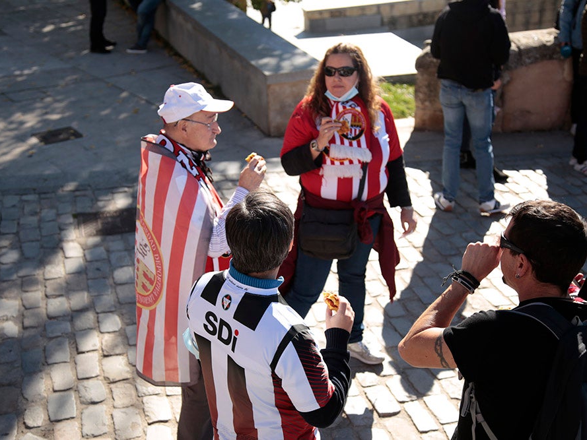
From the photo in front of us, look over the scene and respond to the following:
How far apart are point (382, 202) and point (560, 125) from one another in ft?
15.8

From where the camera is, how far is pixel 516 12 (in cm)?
1405

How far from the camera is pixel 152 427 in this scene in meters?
3.94

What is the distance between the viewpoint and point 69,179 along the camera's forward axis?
676cm

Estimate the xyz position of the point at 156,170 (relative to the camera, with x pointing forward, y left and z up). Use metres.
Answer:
(3.33, 0.66, 0.24)

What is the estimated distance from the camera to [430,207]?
6418 mm

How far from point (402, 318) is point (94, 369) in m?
2.12

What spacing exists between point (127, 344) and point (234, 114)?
451 centimetres

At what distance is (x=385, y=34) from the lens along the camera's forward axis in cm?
1276

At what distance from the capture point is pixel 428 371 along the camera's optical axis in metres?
4.41

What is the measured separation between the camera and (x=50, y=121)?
26.6 feet

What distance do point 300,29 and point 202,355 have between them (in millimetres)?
11818

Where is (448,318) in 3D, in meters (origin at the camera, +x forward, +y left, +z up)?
(2.64, -0.59, -0.38)

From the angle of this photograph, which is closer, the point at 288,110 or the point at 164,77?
the point at 288,110

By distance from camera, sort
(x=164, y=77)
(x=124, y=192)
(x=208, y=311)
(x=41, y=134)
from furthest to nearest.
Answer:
(x=164, y=77)
(x=41, y=134)
(x=124, y=192)
(x=208, y=311)

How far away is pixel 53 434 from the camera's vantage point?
3871 millimetres

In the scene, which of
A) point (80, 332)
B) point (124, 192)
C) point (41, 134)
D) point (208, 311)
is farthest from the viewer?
point (41, 134)

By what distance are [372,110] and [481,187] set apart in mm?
2604

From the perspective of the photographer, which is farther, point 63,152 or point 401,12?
point 401,12

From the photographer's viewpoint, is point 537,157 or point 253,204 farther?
point 537,157

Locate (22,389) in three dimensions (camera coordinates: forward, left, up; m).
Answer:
(4.17, 1.64, -1.02)

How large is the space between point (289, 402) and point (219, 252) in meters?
1.01

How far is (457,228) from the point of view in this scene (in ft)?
20.0
